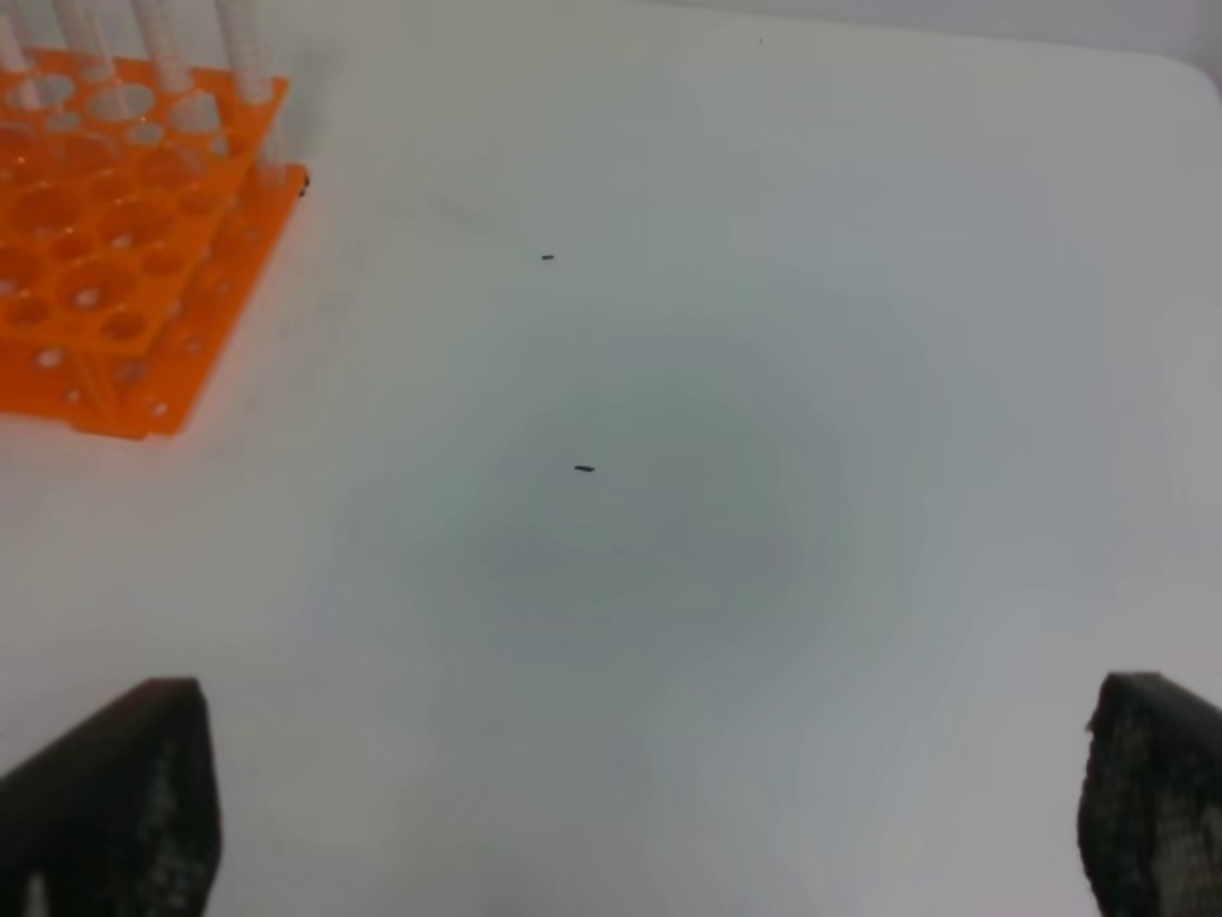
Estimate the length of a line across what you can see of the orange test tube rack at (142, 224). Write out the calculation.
Actual size ≈ 15.2 cm
Edge pixels: (153, 69), (153, 432)
Apparent size = 432 - 69 = 363 px
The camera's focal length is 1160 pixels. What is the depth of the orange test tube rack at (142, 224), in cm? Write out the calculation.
Distance from the camera = focal length × actual size / apparent size = 1160 × 15.2 / 363 = 48.6 cm
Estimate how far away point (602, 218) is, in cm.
55.3
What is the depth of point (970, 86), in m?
0.631
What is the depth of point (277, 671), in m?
0.400
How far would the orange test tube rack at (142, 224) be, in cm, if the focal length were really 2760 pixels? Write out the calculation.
Distance from the camera = focal length × actual size / apparent size = 2760 × 15.2 / 363 = 115.6 cm
